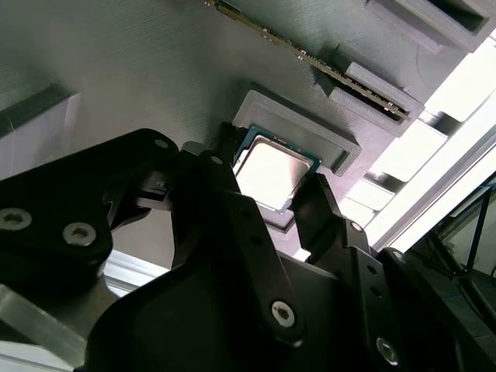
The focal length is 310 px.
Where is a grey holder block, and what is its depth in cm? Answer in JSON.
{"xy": [264, 110], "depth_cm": 13.1}
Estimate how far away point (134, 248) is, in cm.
19.5
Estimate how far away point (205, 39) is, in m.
0.13
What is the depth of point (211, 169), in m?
0.10
